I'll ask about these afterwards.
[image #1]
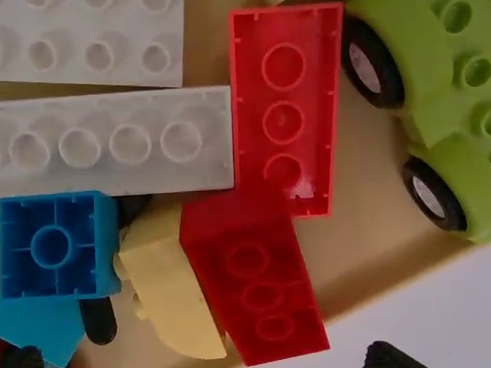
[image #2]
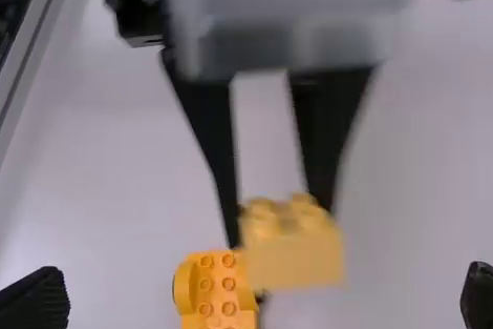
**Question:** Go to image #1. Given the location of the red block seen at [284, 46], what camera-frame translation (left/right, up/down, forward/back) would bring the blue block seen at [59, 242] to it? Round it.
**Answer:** 7 centimeters to the right / 6 centimeters up / 1 centimeter back

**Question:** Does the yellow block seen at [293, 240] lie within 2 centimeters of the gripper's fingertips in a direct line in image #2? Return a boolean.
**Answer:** false

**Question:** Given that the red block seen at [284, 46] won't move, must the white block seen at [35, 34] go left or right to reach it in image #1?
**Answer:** right

